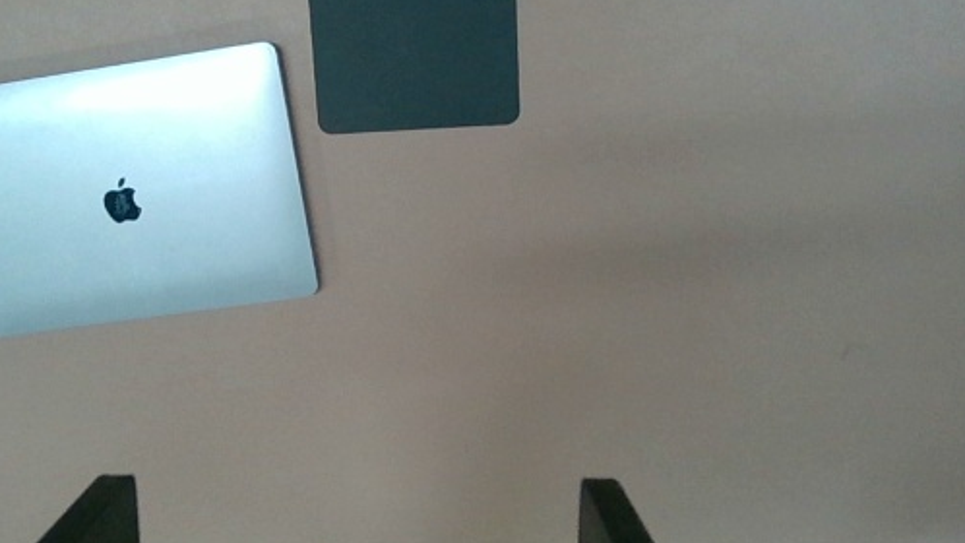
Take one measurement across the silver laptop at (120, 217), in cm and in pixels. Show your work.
Real size ≈ 21.0 cm
Edges: (97, 70), (136, 317)
Size in the image = √((136 − 97)² + (317 − 70)²) = 250 px
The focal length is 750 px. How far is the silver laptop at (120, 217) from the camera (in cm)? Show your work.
Distance = focal length × real size ÷ size in the image = 750 × 21.0 ÷ 250 = 63.0 cm
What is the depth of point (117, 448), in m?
0.68
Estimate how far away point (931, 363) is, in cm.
65.2
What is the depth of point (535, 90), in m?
0.61
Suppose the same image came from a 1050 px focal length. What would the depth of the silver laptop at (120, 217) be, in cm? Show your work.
Distance = focal length × real size ÷ size in the image = 1050 × 21.0 ÷ 250 = 88.2 cm
